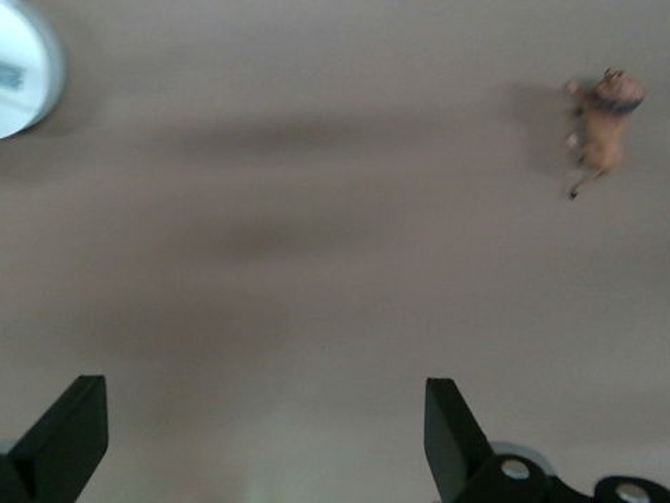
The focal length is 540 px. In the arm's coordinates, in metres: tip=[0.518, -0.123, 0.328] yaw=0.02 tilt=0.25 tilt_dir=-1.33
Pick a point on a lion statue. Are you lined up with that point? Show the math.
Lion statue: pixel (602, 127)
Going straight down, the gripper lands at: (268, 132)
Offset right in the picture ≈ 0.280 m
Offset up in the picture ≈ 0.006 m
Picture right, in the arm's axes = (cos(yaw), sin(yaw)) = (cos(0.02), sin(0.02)) = (1.000, 0.020)
Picture up, in the arm's axes = (-sin(yaw), cos(yaw)) = (-0.020, 1.000)
Move = offset right × picture right + offset up × picture up = 0.280 × (1.000, 0.020) + 0.006 × (-0.020, 1.000) = (0.280, 0.012) m
Goal = tip + move = (0.518, -0.123) + (0.280, 0.012) = (0.798, -0.111) m
Distance to move = √(0.280² + 0.012²) = 0.280 m
Lined up (within 0.02 m)? 0.280 ≥ 0.02, so no
